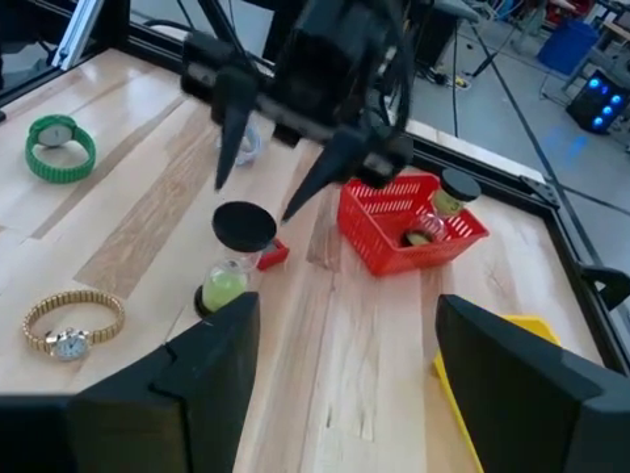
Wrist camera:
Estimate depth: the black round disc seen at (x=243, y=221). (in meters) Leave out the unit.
0.304
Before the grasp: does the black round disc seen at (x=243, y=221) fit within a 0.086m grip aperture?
yes
